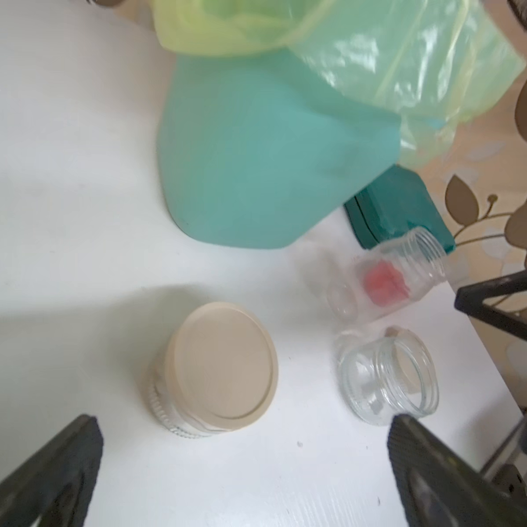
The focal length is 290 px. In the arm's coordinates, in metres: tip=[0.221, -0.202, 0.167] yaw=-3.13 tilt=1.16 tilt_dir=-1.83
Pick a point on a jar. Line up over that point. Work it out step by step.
Jar: at (388, 376)
Going straight down, the gripper lands at: (126, 458)
Gap right in the image ≈ 0.234 m
Gap up in the image ≈ 0.071 m
Image right, in the arm's axes = (cos(yaw), sin(yaw)) = (cos(-3.13), sin(-3.13)) = (-1.000, -0.012)
Image up, in the arm's axes = (-sin(yaw), cos(yaw)) = (0.012, -1.000)
Move = gap right · image right + gap up · image up = 0.234 · (-1.000, -0.012) + 0.071 · (0.012, -1.000) = (-0.233, -0.074) m
Target = tip + move = (0.221, -0.202) + (-0.233, -0.074) = (-0.012, -0.276) m
Length of the move = √((-0.233)² + (-0.074)²) = 0.244 m
Lined up to begin with (within 0.02 m)? 0.244 ≥ 0.02, so no
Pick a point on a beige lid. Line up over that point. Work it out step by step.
Beige lid: at (221, 363)
Going straight down, the gripper lands at: (126, 458)
Gap right in the image ≈ 0.034 m
Gap up in the image ≈ 0.048 m
Image right, in the arm's axes = (cos(yaw), sin(yaw)) = (cos(-3.13), sin(-3.13)) = (-1.000, -0.012)
Image up, in the arm's axes = (-sin(yaw), cos(yaw)) = (0.012, -1.000)
Move = gap right · image right + gap up · image up = 0.034 · (-1.000, -0.012) + 0.048 · (0.012, -1.000) = (-0.033, -0.048) m
Target = tip + move = (0.221, -0.202) + (-0.033, -0.048) = (0.188, -0.250) m
Length of the move = √((-0.033)² + (-0.048)²) = 0.058 m
Lined up to begin with (within 0.02 m)? 0.058 ≥ 0.02, so no
